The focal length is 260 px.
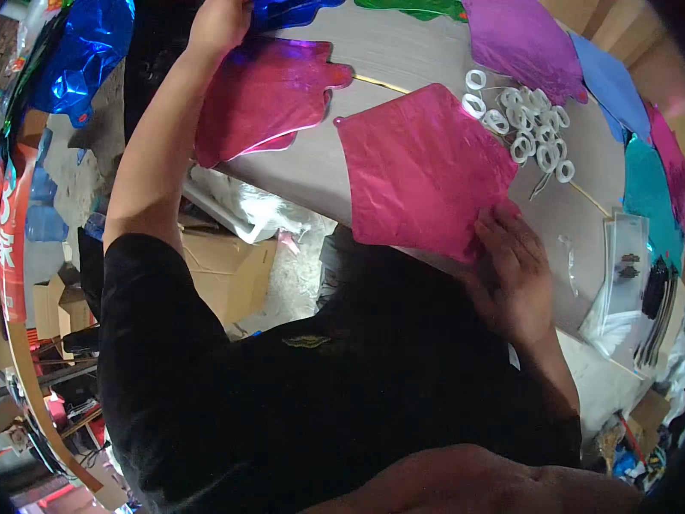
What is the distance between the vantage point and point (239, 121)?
12.98 inches

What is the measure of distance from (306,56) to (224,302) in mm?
652

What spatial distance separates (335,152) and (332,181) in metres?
0.039

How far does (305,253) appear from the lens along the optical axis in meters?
1.129

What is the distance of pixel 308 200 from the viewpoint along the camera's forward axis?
1.089 feet

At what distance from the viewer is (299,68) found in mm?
316

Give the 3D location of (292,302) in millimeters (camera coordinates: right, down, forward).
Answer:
(-218, 203, 1141)

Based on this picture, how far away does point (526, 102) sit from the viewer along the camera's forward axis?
10.12 inches

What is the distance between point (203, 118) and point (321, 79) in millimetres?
201

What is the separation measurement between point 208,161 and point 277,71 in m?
0.178

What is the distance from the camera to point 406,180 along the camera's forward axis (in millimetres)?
310

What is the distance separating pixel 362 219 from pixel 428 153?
0.123m

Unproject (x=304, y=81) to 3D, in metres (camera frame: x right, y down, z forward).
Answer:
(-0.051, -0.251, 0.313)

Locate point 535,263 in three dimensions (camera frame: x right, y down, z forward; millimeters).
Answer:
(219, 9, 239)

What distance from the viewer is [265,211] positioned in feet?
2.194

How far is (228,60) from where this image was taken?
333 mm

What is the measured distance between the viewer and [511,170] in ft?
0.939
